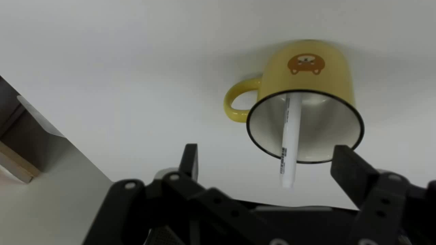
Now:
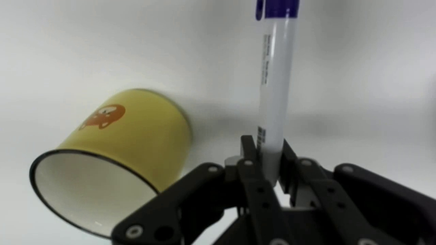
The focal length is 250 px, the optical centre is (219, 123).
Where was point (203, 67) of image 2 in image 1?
[361, 25]
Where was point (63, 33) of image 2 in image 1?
out of view
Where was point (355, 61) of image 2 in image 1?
out of view
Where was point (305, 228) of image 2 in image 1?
on the gripper
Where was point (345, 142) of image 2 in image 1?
out of view
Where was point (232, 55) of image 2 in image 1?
[394, 16]
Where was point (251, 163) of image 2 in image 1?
on the gripper
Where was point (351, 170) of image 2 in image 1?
on the gripper
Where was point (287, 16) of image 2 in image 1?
out of view
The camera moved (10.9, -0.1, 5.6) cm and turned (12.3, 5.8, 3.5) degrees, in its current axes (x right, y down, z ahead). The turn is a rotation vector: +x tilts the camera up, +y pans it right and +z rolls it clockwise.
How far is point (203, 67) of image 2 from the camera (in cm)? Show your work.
Same point in image 1: (361, 25)
Lens distortion: small
With the camera's turn undone = (361, 25) rotated by (-12.3, -5.8, -3.5) degrees = (318, 79)
Parallax in x = 318 − 203 = 115 px
Pixels from centre = 318 − 219 = 99 px
Depth = (focal length × move right − pixels from centre × move ahead) ÷ parallax = (250 × 10.9 − 99 × 5.6) ÷ 115 = (2725 − 554.4) ÷ 115 = 2170.6 ÷ 115 = 18.9 cm
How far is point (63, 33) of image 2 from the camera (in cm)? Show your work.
Same point in image 1: out of view, so can't triangulate
Estimated depth ≈ 18.8 cm
